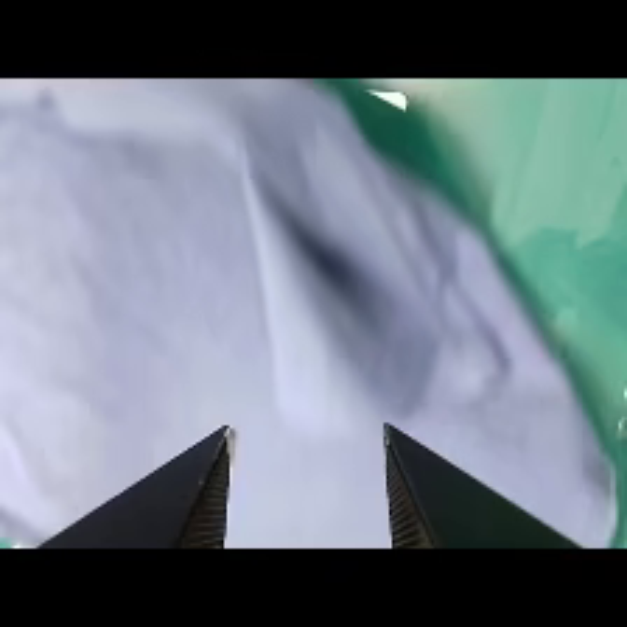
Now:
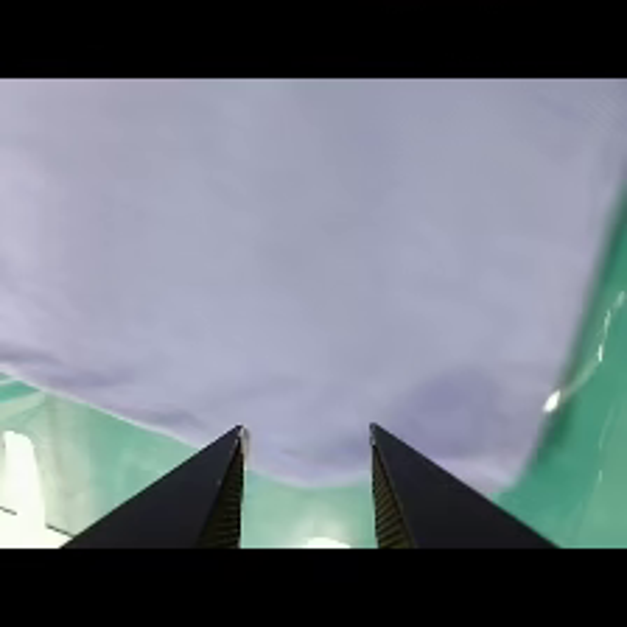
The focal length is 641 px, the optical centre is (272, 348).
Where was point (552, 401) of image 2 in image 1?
out of view
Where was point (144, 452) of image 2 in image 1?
out of view
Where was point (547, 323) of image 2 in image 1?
out of view
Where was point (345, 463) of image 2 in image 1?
out of view
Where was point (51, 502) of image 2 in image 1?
out of view
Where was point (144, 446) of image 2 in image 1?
out of view
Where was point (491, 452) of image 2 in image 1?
out of view
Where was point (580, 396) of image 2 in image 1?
out of view
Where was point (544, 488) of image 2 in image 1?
out of view
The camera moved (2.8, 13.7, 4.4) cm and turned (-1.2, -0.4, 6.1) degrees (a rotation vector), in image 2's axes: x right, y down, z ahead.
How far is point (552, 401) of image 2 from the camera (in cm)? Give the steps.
In image 1: out of view, so can't triangulate
Estimated depth ≈ 27.1 cm
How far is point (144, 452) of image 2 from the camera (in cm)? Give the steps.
In image 1: out of view, so can't triangulate
Estimated depth ≈ 39.6 cm
